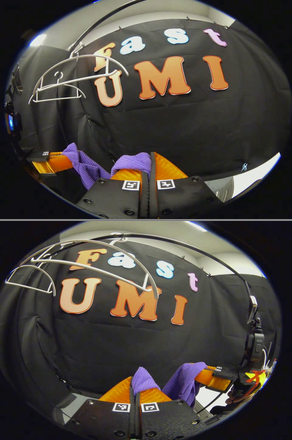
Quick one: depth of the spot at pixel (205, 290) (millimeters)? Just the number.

838

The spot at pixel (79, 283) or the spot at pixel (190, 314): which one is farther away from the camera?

spot at pixel (190, 314)

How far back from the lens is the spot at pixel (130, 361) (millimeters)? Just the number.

706

